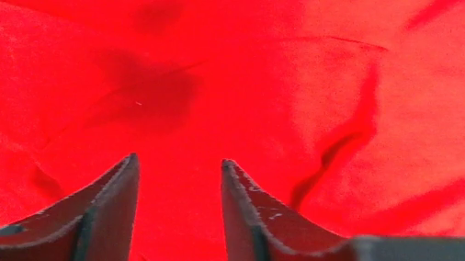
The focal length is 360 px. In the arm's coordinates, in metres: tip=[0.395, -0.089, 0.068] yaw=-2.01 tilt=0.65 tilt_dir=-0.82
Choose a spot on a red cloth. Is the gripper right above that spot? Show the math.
Red cloth: at (300, 40)
Where the gripper would land: (157, 129)
Error right in the picture: about 0.084 m
Error up in the picture: about 0.047 m
Picture right, in the arm's axes = (cos(yaw), sin(yaw)) = (cos(-2.01), sin(-2.01)) = (-0.425, -0.905)
Picture up, in the arm's axes = (-sin(yaw), cos(yaw)) = (0.905, -0.425)
Move = error right * picture right + error up * picture up = 0.084 * (-0.425, -0.905) + 0.047 * (0.905, -0.425) = (0.007, -0.096) m
New position = tip + move = (0.395, -0.089) + (0.007, -0.096) = (0.402, -0.185) m
Length of the move = sqrt(0.007^2 + (-0.096)^2) = 0.096 m
Lined up (within 0.02 m)? 0.096 >= 0.02, so no
